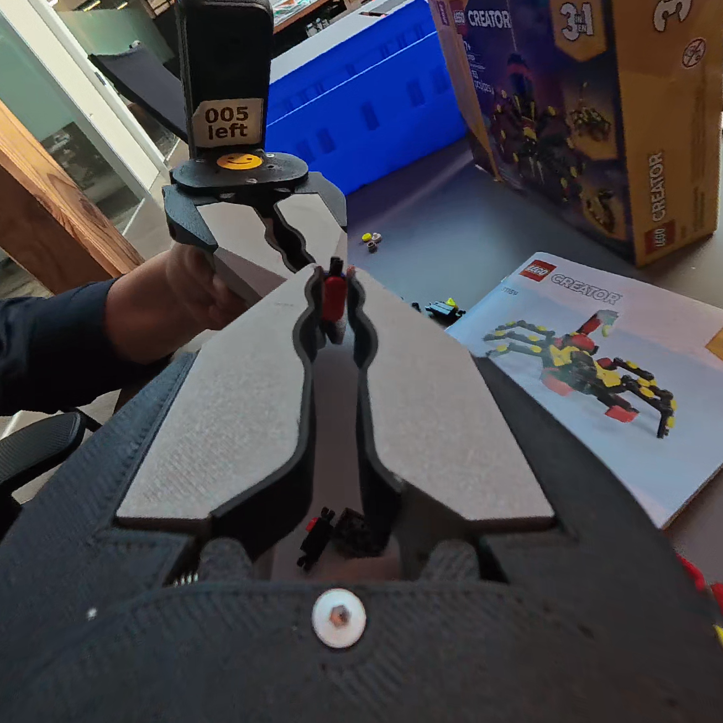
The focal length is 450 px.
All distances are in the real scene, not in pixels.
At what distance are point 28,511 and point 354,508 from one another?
0.170 metres

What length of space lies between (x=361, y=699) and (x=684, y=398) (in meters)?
0.194

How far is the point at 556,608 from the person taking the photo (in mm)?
56

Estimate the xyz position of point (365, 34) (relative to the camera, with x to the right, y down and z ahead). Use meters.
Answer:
(0.003, -0.405, 0.508)

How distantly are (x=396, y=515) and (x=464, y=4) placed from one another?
29.8 cm

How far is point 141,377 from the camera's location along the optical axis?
393 millimetres

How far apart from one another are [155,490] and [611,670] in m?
0.061

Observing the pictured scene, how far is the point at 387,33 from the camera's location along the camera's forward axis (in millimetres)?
509

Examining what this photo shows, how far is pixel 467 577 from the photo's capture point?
0.061 meters

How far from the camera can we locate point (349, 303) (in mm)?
128

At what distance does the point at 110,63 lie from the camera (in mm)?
911

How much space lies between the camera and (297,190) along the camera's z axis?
225 mm

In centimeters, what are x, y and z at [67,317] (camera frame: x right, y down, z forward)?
(-24.1, -3.7, 34.6)

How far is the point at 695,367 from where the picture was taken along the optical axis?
0.643 ft

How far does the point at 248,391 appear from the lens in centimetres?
8.6

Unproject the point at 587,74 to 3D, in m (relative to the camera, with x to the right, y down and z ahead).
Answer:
(0.098, -0.127, 0.188)
